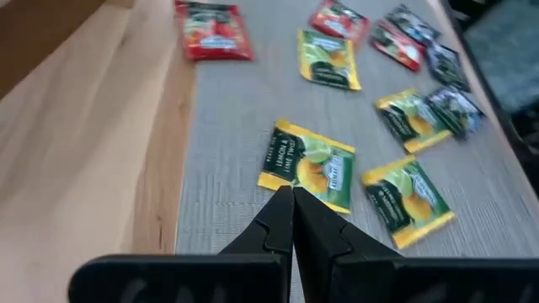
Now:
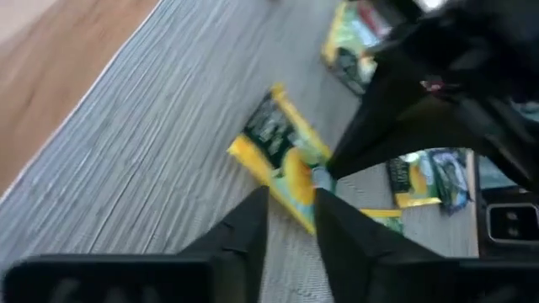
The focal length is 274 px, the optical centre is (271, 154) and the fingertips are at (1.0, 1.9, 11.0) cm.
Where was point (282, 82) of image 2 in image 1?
[281, 116]
